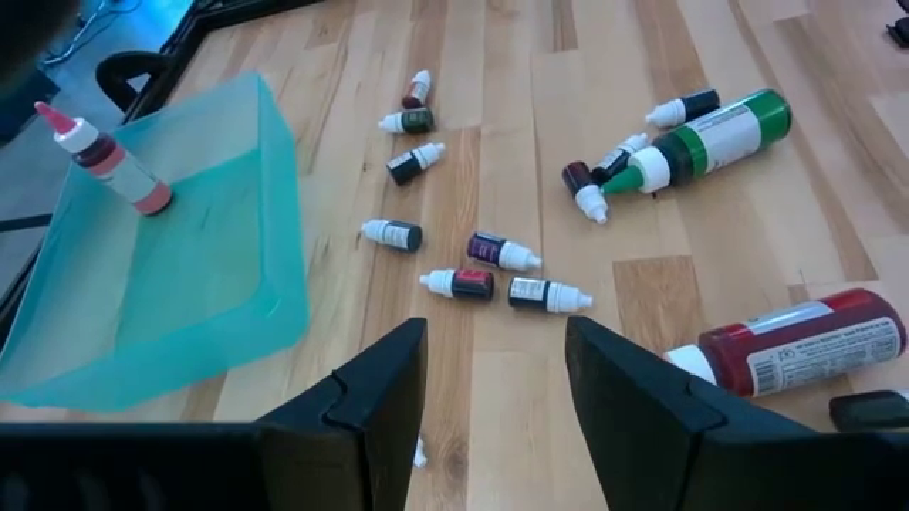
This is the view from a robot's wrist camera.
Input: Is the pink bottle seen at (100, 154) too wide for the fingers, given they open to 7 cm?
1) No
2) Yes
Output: 1
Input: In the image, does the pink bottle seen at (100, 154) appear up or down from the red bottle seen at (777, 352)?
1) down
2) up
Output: 2
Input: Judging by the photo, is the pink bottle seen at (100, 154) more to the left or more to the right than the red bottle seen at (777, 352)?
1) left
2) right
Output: 1
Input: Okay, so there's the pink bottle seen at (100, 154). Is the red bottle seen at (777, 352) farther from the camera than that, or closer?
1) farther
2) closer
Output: 2
